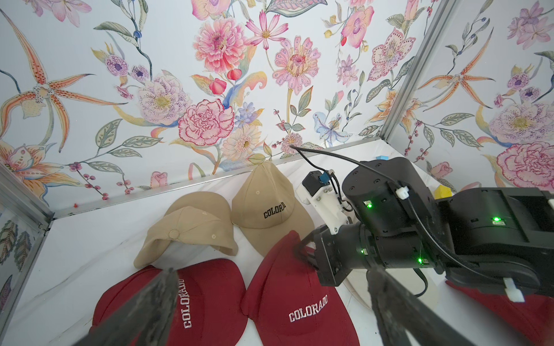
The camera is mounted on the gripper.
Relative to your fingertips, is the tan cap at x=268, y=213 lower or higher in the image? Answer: higher
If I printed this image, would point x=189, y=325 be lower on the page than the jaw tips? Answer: yes
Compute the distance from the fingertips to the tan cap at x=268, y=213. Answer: 371 mm
